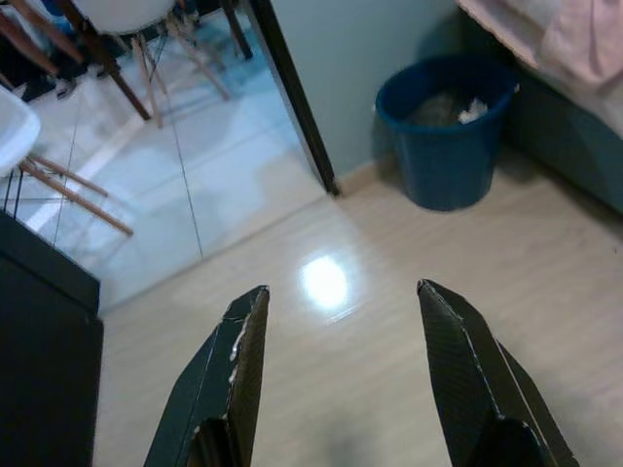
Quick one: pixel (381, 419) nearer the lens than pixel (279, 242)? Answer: yes
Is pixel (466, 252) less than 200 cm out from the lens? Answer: yes
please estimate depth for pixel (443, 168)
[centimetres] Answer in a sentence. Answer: The depth is 88.9 cm.
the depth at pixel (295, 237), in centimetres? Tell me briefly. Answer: Maybe 112.9 cm.
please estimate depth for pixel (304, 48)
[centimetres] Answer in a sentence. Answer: That's 86.9 cm.
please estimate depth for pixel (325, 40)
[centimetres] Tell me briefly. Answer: Maybe 87.6 cm.
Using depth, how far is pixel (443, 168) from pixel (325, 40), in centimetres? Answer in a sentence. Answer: The distance is about 38.4 cm.
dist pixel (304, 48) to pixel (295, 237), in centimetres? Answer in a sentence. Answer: It's about 49.2 cm.
